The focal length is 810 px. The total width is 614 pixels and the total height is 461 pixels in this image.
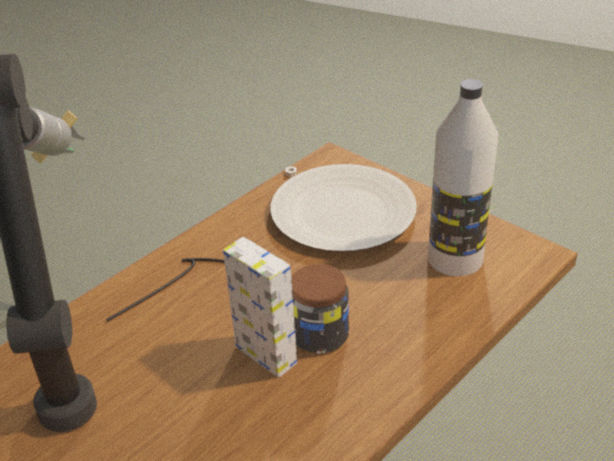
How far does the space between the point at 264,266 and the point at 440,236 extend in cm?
33.6

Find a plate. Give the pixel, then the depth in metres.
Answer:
[343,207], 1.424 metres

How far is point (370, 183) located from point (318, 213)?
0.400ft

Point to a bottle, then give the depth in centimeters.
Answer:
(462,184), 117.0 centimeters

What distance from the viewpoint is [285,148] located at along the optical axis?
2.928 m

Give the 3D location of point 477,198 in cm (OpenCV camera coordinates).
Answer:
(24.8, -4.6, 118.7)

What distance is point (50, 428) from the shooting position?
3.474 ft

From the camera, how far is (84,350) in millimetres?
1180

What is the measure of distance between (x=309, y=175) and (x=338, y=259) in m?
0.225

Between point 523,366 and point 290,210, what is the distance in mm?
953

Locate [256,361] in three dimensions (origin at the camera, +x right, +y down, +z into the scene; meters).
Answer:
(-0.071, 0.184, 1.147)

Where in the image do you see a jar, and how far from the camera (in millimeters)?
(320, 308), 1103 millimeters

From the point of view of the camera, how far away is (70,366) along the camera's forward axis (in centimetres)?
103.9

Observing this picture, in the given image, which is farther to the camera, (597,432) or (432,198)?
(597,432)

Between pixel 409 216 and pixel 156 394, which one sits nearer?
pixel 156 394

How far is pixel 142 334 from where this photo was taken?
1.201m

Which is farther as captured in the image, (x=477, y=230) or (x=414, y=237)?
(x=414, y=237)

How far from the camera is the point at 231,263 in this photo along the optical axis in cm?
106.2

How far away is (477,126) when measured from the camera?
112.8cm

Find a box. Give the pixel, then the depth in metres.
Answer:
(261, 305), 1.059 metres

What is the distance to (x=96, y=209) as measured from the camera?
2679mm
